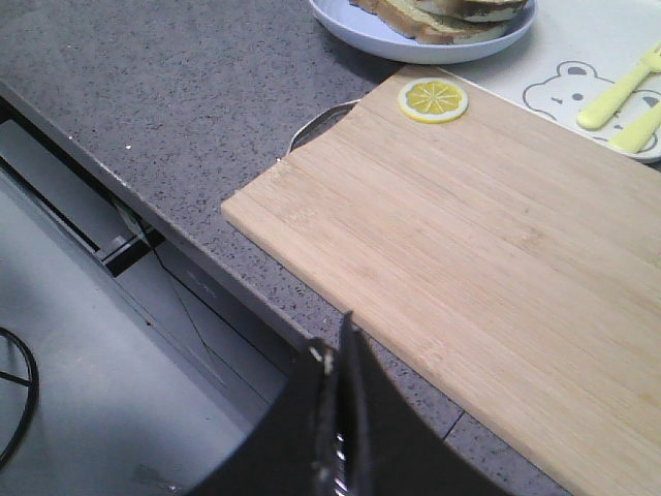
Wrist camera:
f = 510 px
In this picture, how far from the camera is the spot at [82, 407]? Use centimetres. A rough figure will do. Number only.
115
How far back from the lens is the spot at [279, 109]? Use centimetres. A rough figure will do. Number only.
46
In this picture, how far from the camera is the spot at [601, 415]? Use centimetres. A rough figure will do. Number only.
27
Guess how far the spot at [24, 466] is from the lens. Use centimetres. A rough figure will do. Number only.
108
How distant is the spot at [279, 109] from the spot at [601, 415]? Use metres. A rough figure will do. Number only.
0.34
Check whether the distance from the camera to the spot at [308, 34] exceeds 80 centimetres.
Nope.
